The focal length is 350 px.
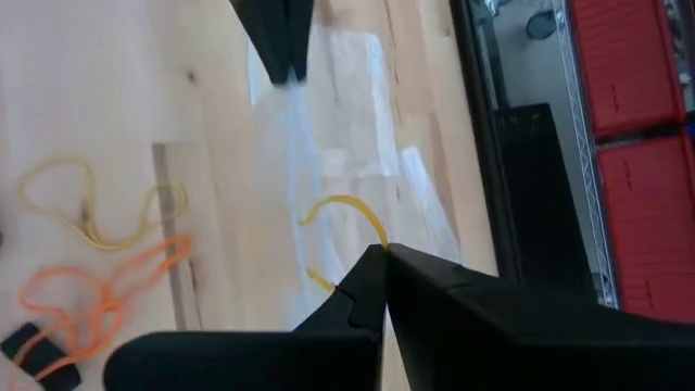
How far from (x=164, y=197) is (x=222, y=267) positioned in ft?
0.249

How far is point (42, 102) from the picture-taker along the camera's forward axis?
262 millimetres

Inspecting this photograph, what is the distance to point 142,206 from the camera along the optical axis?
0.925 feet

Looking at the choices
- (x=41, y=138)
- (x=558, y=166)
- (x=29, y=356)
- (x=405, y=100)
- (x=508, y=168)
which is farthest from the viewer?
(x=558, y=166)

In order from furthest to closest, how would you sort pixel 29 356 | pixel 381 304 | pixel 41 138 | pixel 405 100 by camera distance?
1. pixel 405 100
2. pixel 41 138
3. pixel 29 356
4. pixel 381 304

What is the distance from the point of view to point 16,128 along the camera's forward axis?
0.254 meters

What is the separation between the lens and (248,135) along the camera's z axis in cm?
32.4

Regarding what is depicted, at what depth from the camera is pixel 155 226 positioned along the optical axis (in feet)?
0.934

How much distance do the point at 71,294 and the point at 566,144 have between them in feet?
4.336

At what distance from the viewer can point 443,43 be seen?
44.0cm

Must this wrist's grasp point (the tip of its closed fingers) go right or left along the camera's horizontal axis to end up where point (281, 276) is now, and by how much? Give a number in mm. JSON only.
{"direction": "left", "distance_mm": 73}

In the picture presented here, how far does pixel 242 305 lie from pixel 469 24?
42.0cm

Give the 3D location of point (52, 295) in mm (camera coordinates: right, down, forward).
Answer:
(-215, 71, 252)

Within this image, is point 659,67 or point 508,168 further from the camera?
point 659,67

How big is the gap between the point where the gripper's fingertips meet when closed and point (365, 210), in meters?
0.252

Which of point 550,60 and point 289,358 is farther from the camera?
point 550,60

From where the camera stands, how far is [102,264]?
0.266 meters

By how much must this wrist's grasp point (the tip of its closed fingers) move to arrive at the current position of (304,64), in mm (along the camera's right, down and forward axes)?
(-28, -69, 24)

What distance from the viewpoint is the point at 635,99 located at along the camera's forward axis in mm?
1031

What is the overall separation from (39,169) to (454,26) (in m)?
0.460

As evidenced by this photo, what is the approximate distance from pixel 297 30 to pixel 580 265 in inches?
31.91

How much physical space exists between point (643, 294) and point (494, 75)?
38.75 inches

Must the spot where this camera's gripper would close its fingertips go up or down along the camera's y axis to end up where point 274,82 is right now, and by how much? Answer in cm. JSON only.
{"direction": "up", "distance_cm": 6.3}

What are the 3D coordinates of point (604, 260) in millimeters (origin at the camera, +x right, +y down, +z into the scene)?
(794, 195, 1083)

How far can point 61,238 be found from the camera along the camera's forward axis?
25.7 centimetres

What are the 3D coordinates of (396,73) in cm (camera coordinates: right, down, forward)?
(5.5, -14.3, 40.4)

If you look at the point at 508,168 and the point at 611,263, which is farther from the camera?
the point at 611,263
